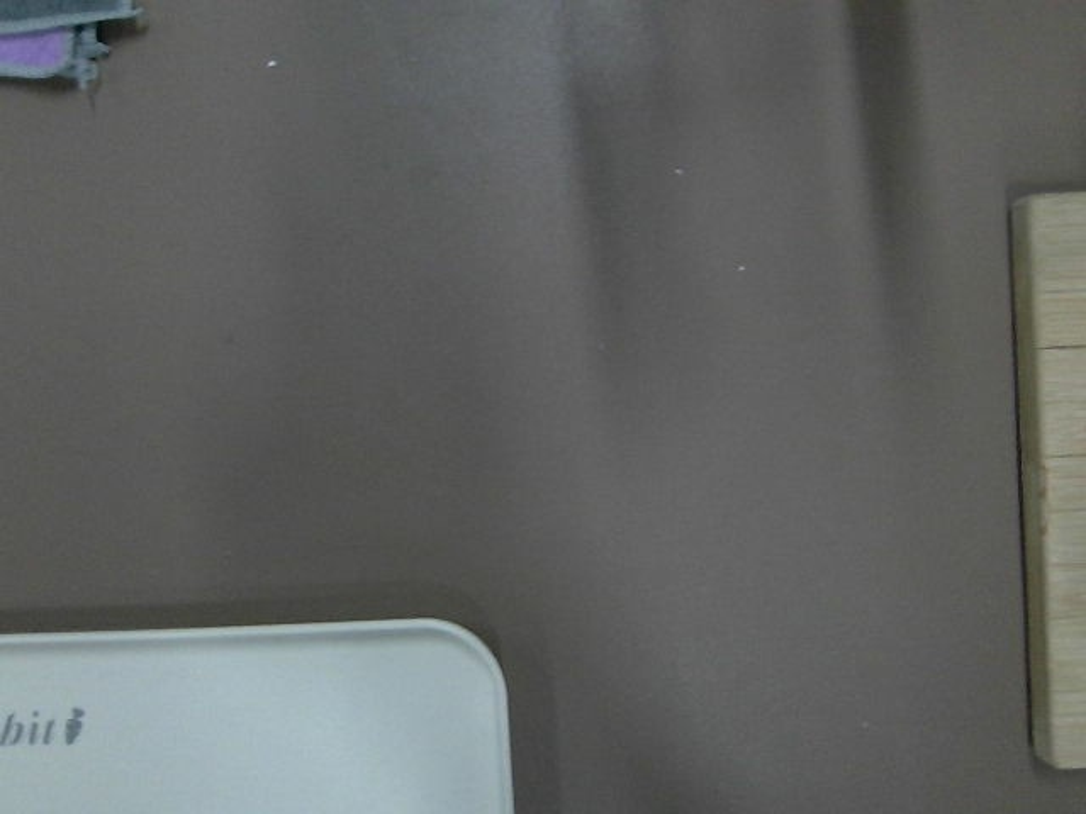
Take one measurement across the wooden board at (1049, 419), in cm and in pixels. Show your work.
Physical size ≈ 23.6 cm
Opposite edges: (1049, 195), (1049, 762)
Apparent size = 762 − 195 = 567 px
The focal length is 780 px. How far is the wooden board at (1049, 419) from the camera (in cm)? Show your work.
Distance = focal length × physical size / apparent size = 780 × 23.6 / 567 = 32.5 cm
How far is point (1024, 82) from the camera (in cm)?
32.8
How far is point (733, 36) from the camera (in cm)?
33.3
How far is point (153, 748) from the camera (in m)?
0.345
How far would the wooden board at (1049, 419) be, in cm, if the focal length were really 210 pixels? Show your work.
Distance = focal length × physical size / apparent size = 210 × 23.6 / 567 = 8.7 cm
